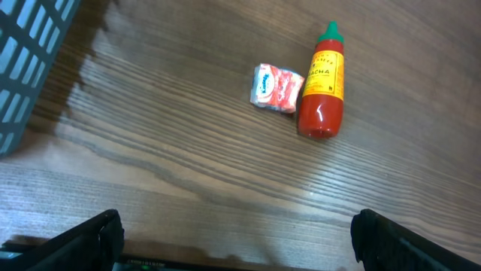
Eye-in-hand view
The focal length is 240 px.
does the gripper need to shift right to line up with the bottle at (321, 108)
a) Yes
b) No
a) Yes
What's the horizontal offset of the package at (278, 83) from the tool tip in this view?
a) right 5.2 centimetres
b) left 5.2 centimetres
a) right 5.2 centimetres
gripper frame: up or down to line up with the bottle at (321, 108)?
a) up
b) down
b) down
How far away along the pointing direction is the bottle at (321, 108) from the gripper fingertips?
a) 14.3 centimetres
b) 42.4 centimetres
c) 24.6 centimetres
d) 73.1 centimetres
c) 24.6 centimetres
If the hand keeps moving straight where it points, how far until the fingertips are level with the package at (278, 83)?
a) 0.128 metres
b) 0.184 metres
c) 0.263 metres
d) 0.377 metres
c) 0.263 metres
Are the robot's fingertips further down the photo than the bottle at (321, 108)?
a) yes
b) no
a) yes
